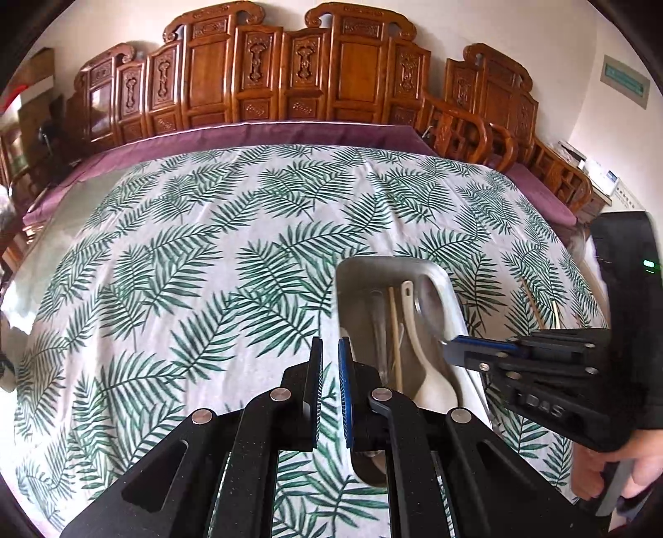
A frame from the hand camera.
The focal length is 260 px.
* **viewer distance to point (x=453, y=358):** 163 millimeters
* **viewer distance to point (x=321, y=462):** 178 millimeters
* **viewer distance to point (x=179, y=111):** 862 millimeters
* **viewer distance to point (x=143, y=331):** 229 millimeters
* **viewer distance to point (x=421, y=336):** 255 millimeters
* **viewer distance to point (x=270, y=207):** 375 millimeters
